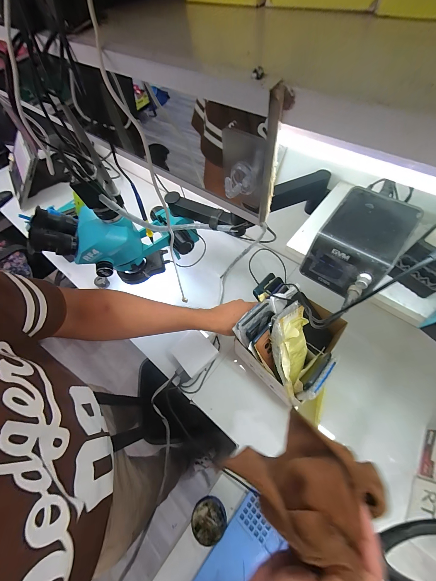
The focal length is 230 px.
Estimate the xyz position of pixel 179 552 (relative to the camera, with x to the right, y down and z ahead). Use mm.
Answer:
(-67, 453, 405)

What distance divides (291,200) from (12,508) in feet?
1.672

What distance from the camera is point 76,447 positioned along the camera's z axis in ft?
0.922

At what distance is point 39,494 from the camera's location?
0.194 m

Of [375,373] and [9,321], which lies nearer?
[9,321]

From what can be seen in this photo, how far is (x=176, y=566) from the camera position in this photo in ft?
1.293

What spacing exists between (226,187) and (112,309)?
295mm

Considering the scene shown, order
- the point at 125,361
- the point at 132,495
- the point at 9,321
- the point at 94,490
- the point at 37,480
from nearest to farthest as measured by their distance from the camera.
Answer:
1. the point at 37,480
2. the point at 9,321
3. the point at 94,490
4. the point at 132,495
5. the point at 125,361

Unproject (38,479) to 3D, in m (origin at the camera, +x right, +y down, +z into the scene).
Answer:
(-0.157, 0.165, 0.203)

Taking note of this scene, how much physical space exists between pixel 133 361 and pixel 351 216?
4.526 feet

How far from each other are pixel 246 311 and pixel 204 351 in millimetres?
152

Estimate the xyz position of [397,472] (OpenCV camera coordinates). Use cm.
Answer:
(33.7, 34.0, 43.1)

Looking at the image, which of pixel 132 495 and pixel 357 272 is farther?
pixel 132 495

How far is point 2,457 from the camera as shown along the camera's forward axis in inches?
7.37

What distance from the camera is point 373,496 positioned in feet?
0.743

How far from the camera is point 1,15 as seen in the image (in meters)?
0.183

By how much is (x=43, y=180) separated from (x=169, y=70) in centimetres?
94.5

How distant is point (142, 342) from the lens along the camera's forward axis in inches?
23.30

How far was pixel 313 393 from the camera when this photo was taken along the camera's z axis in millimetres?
368

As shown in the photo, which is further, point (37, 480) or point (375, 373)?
point (375, 373)

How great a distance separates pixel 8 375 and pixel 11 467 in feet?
0.244

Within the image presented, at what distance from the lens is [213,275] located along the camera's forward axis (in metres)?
0.799

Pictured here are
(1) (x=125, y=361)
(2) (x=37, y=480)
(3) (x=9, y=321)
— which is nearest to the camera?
(2) (x=37, y=480)
